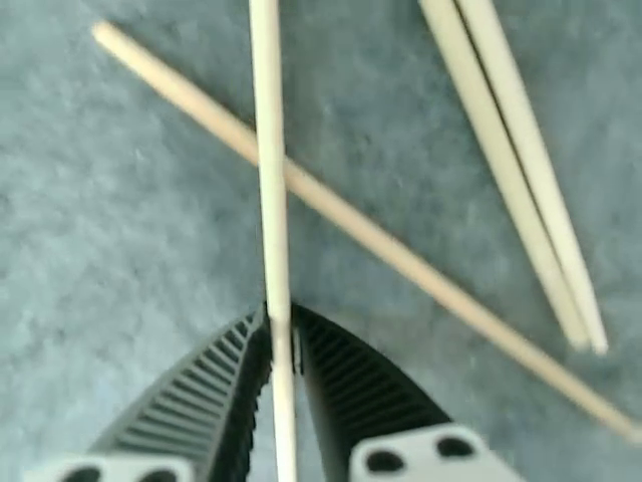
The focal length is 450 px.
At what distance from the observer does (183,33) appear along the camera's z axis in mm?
106

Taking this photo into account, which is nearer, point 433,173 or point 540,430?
point 433,173

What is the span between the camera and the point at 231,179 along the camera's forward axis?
0.121 metres

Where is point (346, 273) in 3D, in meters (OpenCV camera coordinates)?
(0.008, 0.009, 0.138)

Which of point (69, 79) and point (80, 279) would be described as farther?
point (80, 279)

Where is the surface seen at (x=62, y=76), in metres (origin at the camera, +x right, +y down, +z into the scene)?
(-0.061, -0.040, 0.109)

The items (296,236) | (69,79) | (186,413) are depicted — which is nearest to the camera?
(186,413)

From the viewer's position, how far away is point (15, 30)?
103 millimetres

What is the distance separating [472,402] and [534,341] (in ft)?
0.103

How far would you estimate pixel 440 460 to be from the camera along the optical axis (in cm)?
7.3

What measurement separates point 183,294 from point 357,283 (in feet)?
0.176

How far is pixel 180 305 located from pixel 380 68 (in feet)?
0.296

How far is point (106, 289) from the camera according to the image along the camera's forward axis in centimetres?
13.8

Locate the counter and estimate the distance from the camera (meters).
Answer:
[121, 252], 0.131 meters

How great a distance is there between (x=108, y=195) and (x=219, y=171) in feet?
0.102

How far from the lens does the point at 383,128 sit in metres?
0.118

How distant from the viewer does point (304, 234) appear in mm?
131

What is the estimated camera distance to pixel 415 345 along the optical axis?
0.151 m
